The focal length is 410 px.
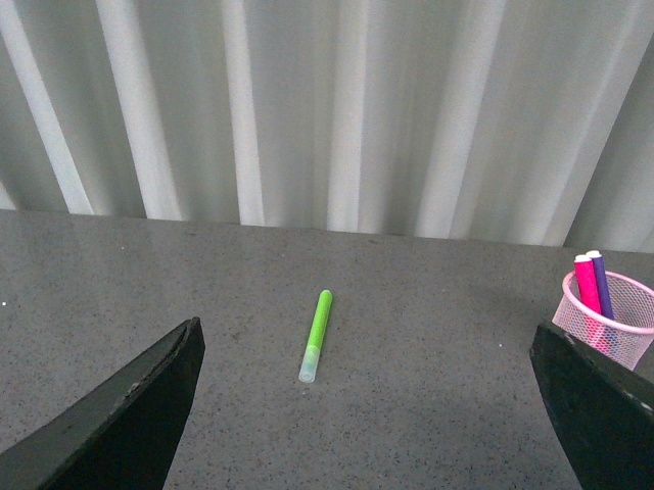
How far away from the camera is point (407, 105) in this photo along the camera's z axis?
0.582 meters

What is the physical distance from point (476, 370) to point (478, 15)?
1.359 feet

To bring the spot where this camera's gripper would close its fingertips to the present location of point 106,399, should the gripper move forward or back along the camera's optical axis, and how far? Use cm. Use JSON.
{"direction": "back", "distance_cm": 3.2}

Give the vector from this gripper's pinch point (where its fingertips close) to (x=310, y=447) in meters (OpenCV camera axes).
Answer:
(-0.023, 0.146, 0.244)

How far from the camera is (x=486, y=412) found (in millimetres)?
383

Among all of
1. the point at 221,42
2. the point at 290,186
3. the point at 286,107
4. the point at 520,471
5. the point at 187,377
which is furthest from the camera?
the point at 290,186

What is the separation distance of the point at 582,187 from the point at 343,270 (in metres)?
0.384

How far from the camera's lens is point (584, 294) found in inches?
15.80

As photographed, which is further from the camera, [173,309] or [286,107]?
[286,107]

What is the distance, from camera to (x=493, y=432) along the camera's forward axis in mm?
365

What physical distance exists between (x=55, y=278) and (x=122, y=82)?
27.7 cm

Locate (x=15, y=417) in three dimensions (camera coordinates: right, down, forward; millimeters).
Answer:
(-276, 148, 359)

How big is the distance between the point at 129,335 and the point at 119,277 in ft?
0.403

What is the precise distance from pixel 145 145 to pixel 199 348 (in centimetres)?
57.9

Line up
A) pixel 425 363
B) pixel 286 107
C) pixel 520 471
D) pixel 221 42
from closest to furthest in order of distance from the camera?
pixel 520 471 < pixel 425 363 < pixel 221 42 < pixel 286 107

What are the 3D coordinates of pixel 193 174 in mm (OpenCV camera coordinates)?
(-215, -124, 657)

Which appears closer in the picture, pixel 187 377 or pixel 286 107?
pixel 187 377

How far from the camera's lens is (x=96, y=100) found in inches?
23.98

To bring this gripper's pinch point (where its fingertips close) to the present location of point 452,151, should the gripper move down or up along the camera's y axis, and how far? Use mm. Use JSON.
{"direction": "up", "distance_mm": 162}

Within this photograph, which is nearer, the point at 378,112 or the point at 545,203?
the point at 378,112

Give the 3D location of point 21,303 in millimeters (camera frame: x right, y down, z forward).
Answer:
(-369, 64, 488)

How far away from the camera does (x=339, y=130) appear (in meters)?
0.583

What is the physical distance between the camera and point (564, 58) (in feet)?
1.742

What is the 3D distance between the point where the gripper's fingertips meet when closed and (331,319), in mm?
388

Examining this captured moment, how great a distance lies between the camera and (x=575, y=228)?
0.674 m

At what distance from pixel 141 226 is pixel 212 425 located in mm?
409

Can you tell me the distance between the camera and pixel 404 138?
61.0 cm
